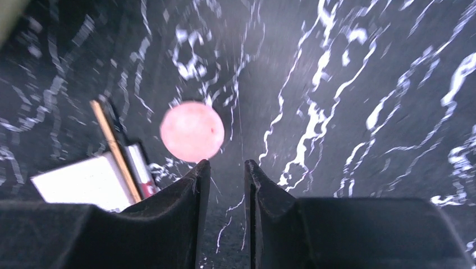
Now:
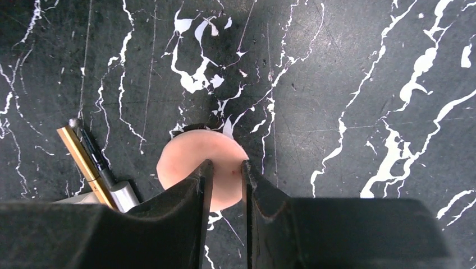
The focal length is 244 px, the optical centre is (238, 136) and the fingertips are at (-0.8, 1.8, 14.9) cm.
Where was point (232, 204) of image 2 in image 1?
[212, 153]
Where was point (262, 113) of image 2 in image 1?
[230, 91]
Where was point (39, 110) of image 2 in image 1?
[78, 90]
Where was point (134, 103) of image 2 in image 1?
[146, 85]
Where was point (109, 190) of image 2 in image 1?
[123, 150]
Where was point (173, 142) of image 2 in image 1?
[172, 113]
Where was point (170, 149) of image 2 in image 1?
[170, 119]
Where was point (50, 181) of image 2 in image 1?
[78, 145]
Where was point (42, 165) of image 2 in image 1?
[74, 132]
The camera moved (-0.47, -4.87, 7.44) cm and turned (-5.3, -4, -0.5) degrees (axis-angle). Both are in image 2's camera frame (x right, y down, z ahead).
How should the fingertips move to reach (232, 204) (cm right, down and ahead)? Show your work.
In image 1: (212, 153)
Lens distortion: small
With the camera's turn undone = (212, 153) rotated by (5.3, 4, 0.5) degrees = (229, 130)
Shift in y = 130 - 204 = -74 px
Pixels from centre = 130 - 136 = -6 px
Depth = (focal length · move down - pixels from centre · move ahead) / shift = (244 · (-4.87) - (-6) · 7.44) / (-74) = (-1188.28 - (-44.64)) / (-74) = -1143.64 / (-74) = 15.5 cm
Right of the camera = (x - centre x) · depth / focal length = (232 - 238) · 15.5 / 244 = -0.4 cm
Down from the camera = (y - centre y) · depth / focal length = (204 - 136) · 15.5 / 244 = 4.3 cm
Offset = (right, down, depth) - fingertips = (-0.4, 4.3, 15.5) - (-0.8, 1.8, 14.9) = (0.4, 2.5, 0.6) cm
Would the fingertips close on that exact spot? no
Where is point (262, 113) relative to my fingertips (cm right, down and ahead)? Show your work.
In image 1: (230, 91)
Lens distortion: small
With the camera's turn undone = (230, 91) rotated by (5.3, 4, 0.5) degrees = (248, 67)
Shift in y = 67 - 113 = -46 px
Pixels from centre = 67 - 136 = -69 px
Depth = (focal length · move down - pixels from centre · move ahead) / shift = (244 · (-4.87) - (-69) · 7.44) / (-46) = (-1188.28 - (-513.36)) / (-46) = -674.92 / (-46) = 14.7 cm
Right of the camera = (x - centre x) · depth / focal length = (262 - 238) · 14.7 / 244 = 1.4 cm
Down from the camera = (y - centre y) · depth / focal length = (113 - 136) · 14.7 / 244 = -1.4 cm
Offset = (right, down, depth) - fingertips = (1.4, -1.4, 14.7) - (-0.8, 1.8, 14.9) = (2.2, -3.2, -0.2) cm
Would the fingertips close on that exact spot? no
